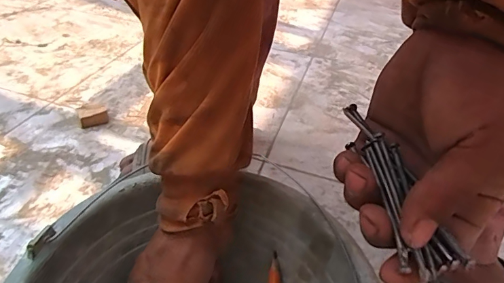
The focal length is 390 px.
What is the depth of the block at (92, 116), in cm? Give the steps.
Edges: (79, 120), (108, 114)
Physical size ≈ 4.9 cm
Apparent size = √((108 - 79)² + (120 - 114)²) = 30 px
Depth = focal length × physical size / apparent size = 390 × 4.9 / 30 = 63.7 cm
